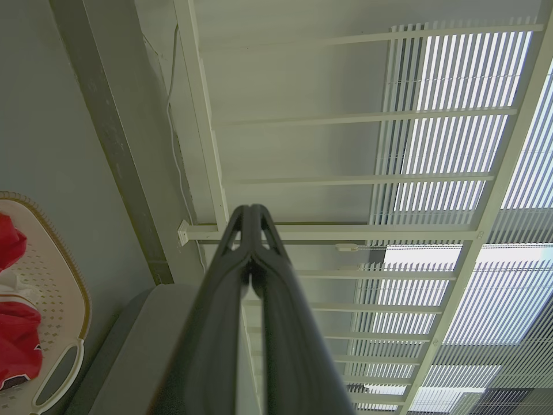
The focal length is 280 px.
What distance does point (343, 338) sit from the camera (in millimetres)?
1374

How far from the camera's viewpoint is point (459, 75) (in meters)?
0.78

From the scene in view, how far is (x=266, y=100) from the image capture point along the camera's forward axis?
0.96 m

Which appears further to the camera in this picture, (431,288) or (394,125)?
(431,288)

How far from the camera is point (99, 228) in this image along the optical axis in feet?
2.13

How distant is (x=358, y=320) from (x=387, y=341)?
18.4 centimetres

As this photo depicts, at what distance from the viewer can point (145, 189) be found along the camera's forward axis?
74.8 cm

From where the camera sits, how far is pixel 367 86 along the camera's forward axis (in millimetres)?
928

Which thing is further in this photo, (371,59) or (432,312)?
(432,312)

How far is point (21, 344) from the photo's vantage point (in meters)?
0.37

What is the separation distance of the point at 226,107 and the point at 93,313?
0.75m

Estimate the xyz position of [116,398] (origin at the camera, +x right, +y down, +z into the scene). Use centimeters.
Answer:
(-29.7, 36.0, 48.9)

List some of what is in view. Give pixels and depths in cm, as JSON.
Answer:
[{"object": "sofa", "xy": [130, 345], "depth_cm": 58.0}, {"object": "basket", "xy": [62, 271], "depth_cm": 40.0}]

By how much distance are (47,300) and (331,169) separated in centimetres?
92.9

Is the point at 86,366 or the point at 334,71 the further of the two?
the point at 334,71

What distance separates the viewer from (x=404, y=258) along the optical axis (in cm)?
112.4

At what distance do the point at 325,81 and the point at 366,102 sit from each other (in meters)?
0.15

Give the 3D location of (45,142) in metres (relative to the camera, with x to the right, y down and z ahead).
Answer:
(-0.454, -0.129, 0.489)
